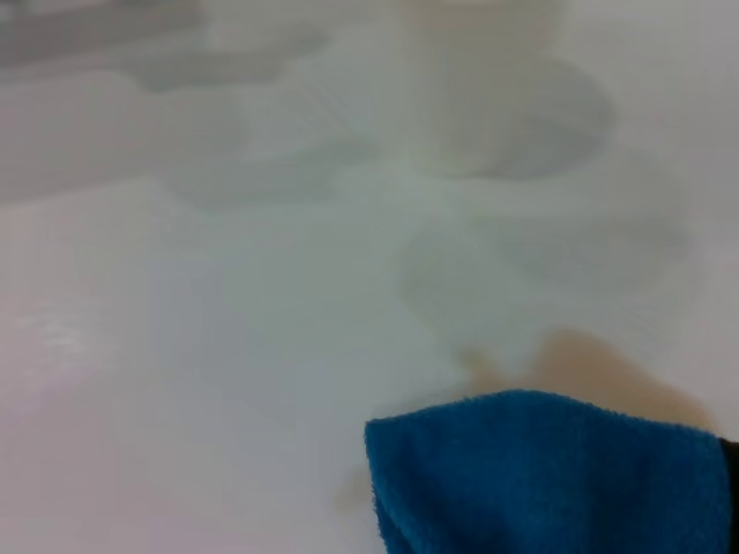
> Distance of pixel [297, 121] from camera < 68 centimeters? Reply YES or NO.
YES
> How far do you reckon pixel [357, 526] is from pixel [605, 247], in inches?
5.2 inches
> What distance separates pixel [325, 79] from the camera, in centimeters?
31.0 centimeters
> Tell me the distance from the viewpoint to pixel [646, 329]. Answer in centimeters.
23.5 centimeters
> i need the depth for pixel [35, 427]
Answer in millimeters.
223 millimeters
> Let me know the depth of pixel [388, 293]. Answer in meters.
0.246 meters
